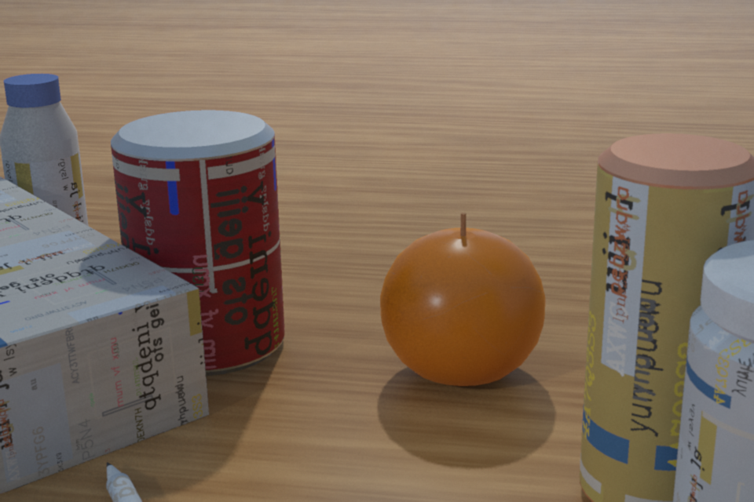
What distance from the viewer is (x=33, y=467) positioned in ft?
1.40

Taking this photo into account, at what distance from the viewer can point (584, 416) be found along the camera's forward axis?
1.322ft

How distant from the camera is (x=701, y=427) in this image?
0.33 metres

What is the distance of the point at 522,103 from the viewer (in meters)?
1.00

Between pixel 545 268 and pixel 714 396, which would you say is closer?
pixel 714 396

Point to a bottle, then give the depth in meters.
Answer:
[42,144], 0.618 meters

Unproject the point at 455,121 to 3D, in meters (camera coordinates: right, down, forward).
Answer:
(0.067, -0.111, 0.942)

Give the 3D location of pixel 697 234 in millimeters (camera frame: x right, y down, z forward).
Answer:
(102, -5, 350)

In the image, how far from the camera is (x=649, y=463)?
382mm

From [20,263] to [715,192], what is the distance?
0.30 meters

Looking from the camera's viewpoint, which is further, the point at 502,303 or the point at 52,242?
the point at 52,242

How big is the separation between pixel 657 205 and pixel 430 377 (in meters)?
0.17

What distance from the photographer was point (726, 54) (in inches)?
47.07

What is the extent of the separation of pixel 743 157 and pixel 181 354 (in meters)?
0.24

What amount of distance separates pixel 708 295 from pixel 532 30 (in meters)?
1.07

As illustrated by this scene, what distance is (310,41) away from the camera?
1.31m

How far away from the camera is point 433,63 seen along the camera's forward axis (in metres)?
1.17

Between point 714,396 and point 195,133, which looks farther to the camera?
point 195,133
